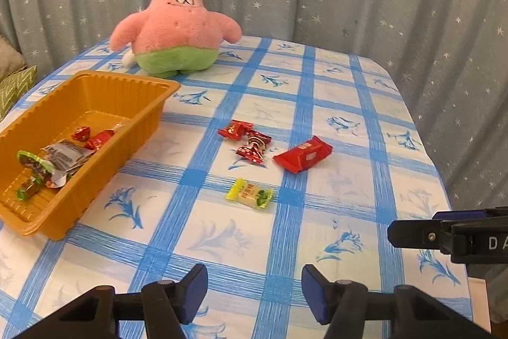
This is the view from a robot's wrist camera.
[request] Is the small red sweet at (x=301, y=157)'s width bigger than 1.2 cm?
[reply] yes
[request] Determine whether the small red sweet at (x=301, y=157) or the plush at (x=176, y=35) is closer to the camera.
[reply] the small red sweet
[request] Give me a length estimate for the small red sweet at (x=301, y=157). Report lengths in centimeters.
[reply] 6.3 cm
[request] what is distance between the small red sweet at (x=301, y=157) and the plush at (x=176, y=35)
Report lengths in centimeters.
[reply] 29.7 cm
